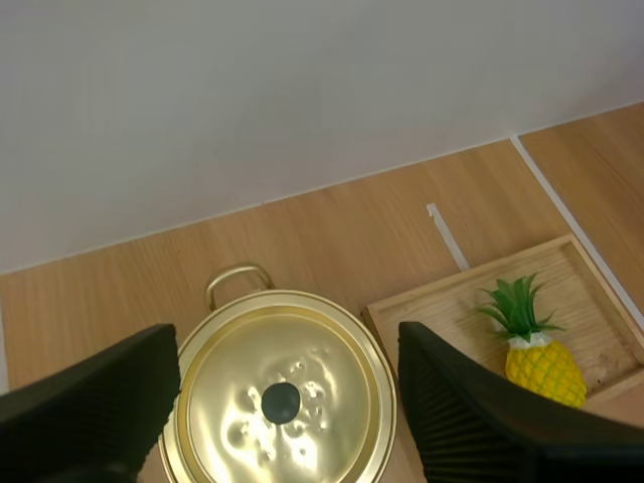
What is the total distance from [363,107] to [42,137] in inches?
9.29

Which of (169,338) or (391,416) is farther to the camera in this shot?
(391,416)

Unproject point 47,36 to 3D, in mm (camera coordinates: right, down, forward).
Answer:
(-137, -99, 188)

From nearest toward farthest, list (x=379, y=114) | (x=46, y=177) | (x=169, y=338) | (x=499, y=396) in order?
(x=499, y=396) < (x=169, y=338) < (x=46, y=177) < (x=379, y=114)

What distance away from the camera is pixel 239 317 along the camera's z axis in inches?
11.96

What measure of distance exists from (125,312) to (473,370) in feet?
1.180

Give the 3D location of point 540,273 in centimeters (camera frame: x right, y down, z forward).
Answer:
(23.4, 3.6, 43.0)

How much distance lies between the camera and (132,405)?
89mm

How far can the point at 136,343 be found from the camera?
0.308ft

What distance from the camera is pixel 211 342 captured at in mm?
295

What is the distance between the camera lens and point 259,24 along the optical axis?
22.6 centimetres

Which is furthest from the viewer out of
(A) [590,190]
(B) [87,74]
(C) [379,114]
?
(A) [590,190]

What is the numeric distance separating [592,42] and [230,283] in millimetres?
430

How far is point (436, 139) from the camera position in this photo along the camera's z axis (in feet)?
1.474

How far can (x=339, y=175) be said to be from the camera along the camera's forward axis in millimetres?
440

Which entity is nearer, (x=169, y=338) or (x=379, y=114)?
(x=169, y=338)

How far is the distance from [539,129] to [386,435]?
18.26 inches

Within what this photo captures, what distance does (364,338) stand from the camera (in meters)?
0.307

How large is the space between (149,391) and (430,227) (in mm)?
387

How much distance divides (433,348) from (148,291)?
34.5 cm

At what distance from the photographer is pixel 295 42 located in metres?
0.248

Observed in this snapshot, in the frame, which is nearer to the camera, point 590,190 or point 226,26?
point 226,26

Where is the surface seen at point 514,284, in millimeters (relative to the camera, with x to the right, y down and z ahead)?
(169, 40, 354)
